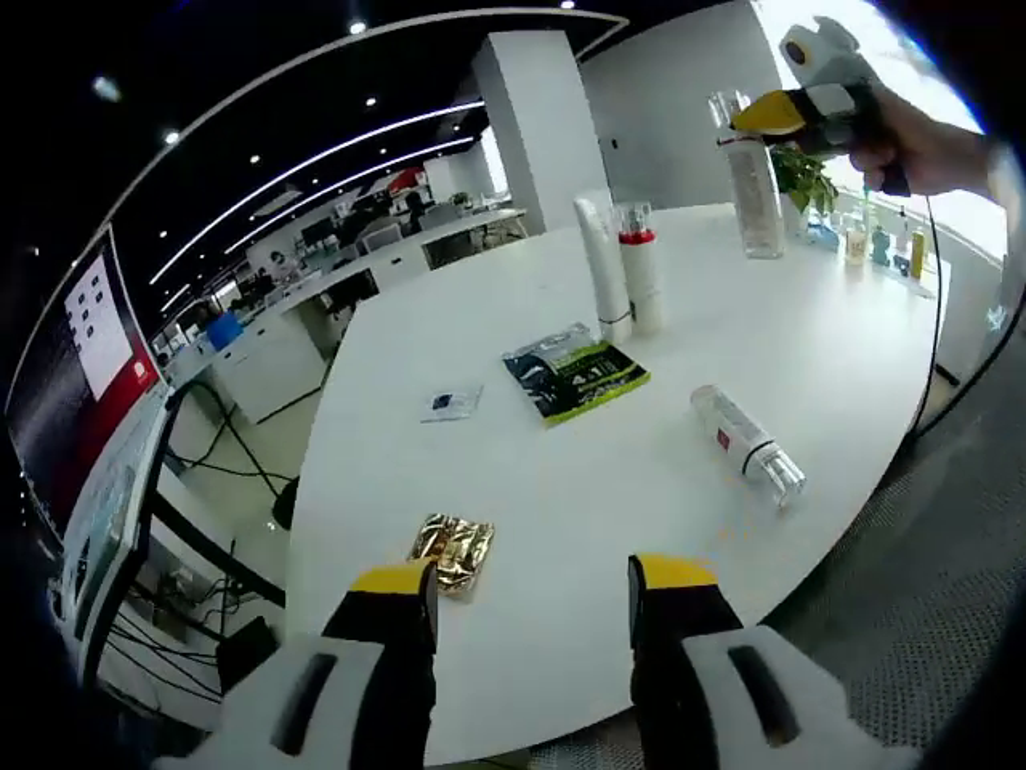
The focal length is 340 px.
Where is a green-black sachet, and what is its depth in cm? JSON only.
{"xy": [574, 374], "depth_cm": 35.7}
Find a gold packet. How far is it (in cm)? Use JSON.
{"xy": [449, 551], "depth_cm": 22.7}
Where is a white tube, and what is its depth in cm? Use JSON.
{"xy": [605, 265], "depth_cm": 32.7}
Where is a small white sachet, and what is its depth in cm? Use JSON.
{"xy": [454, 405], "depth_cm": 37.5}
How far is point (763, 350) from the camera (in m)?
0.32
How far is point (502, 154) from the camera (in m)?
2.41
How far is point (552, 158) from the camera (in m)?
2.21
